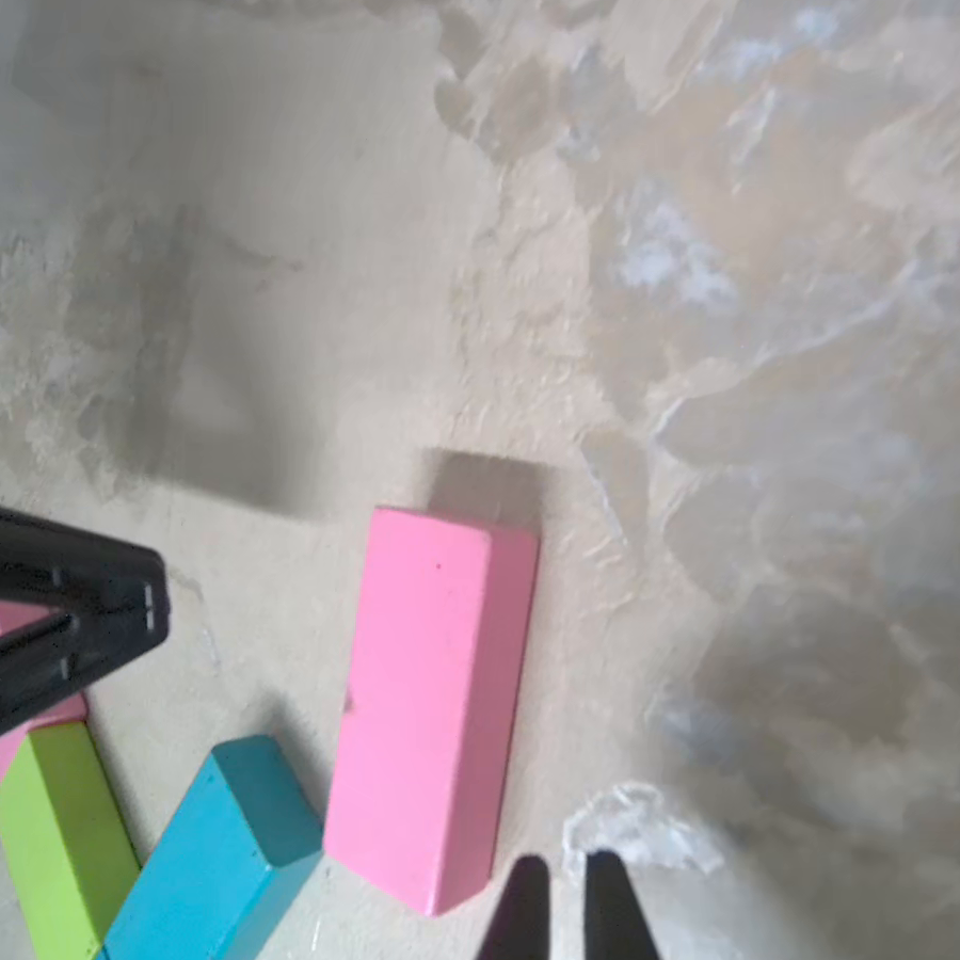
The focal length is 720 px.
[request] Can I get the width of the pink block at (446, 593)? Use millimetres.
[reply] 31 mm, roughly.
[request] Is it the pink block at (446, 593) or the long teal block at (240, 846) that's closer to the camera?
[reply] The pink block sits closer.
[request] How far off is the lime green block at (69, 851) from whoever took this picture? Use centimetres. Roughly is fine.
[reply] 18 cm from the camera.
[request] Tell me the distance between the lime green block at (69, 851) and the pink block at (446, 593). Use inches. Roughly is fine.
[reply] I'd say 5 in.
